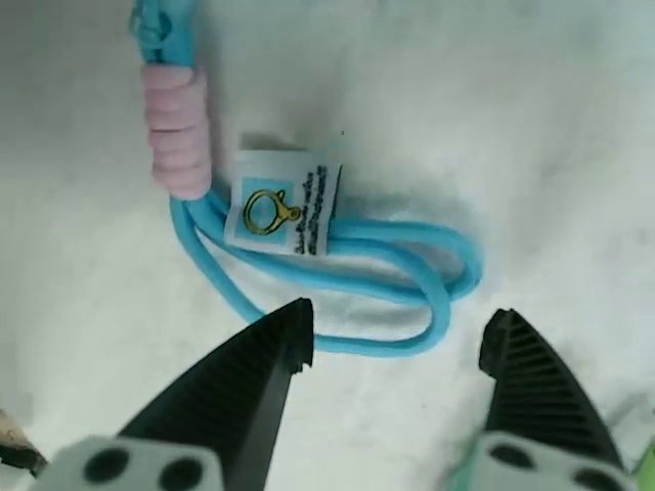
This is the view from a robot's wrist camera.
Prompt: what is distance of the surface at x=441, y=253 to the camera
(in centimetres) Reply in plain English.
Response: 13.5 cm, roughly.

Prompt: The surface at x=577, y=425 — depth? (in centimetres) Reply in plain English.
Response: About 8.4 cm from the camera.

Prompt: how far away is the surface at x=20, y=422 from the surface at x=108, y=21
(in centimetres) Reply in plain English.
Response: Looks like 18.8 cm.

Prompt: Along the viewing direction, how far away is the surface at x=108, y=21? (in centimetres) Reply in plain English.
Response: 11.9 cm or so.

